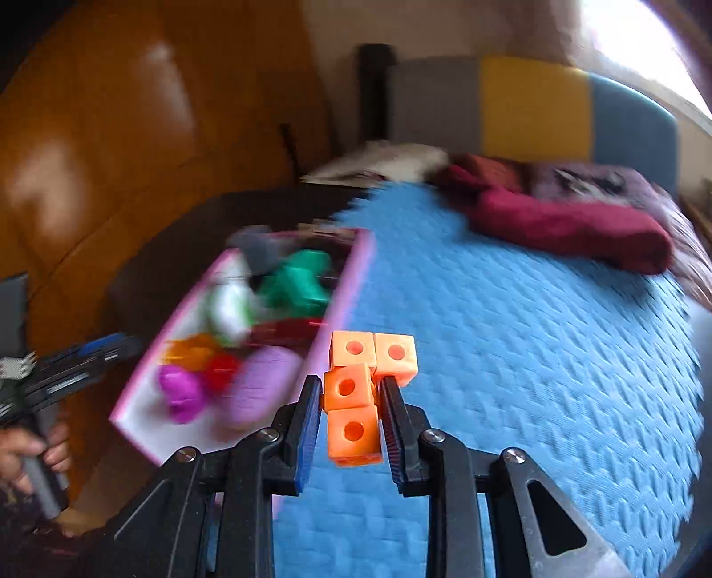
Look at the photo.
Of the pink tray located at (343, 294) and the blue foam mat located at (512, 356), the one farther from the camera is the pink tray.
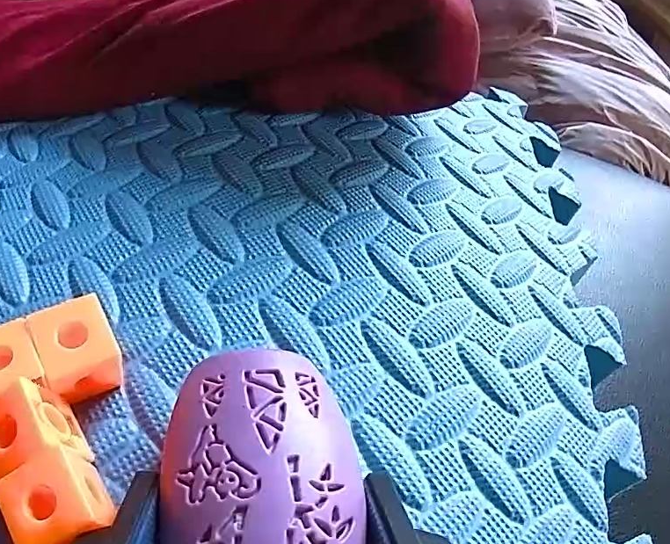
Of pixel (531, 39) and pixel (411, 252), the one farther from the camera is pixel (531, 39).
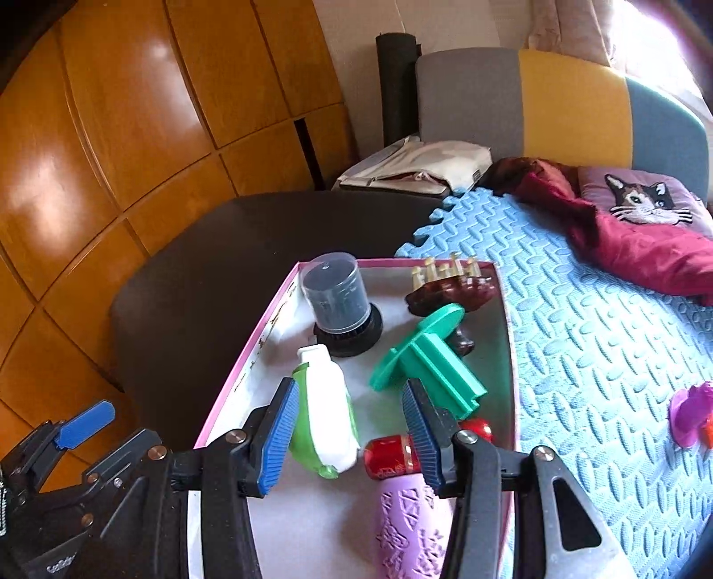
Of the green plastic stand located at (427, 356) and the red can located at (392, 454), the one farther from the camera is the green plastic stand.
